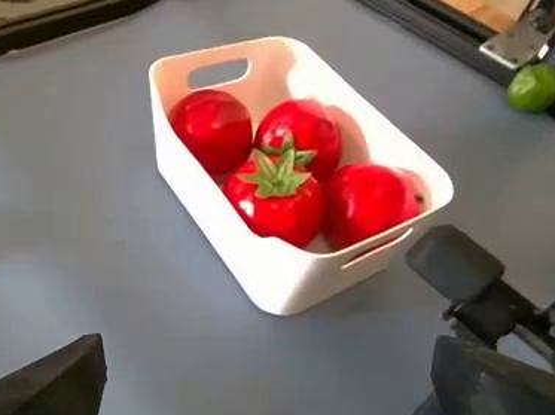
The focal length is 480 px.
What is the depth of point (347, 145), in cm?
37.1
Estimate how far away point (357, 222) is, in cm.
31.4
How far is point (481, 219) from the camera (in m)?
0.420
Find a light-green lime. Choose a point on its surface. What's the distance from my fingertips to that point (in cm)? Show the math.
Where the fingertips would meet: pixel (272, 357), depth ≈ 11.0 cm
Light-green lime: pixel (536, 87), depth ≈ 51.6 cm
Ahead = object depth - fingertip depth = 51.6 - 11.0 = 40.6 cm
Right of the fingertips ≈ 32.5 cm
Down from the fingertips ≈ -22.1 cm
Distance = √(ahead² + right² + down²) = √(40.6² + 32.5² + (-22.1)²) = 56.5 cm
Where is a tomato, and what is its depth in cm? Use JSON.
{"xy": [212, 124], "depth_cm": 34.1}
